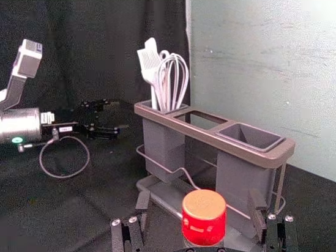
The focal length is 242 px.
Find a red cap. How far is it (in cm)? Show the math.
Location: (203, 215)
Edge pixels: (182, 217), (226, 217)
Apparent size = 226 − 182 = 44 px
Real size ≈ 2.7 cm
Distance = focal length × real size / apparent size = 242 × 2.7 / 44 = 14.9 cm
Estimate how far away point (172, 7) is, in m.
0.904
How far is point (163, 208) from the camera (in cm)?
38.6
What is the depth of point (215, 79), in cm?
96.2
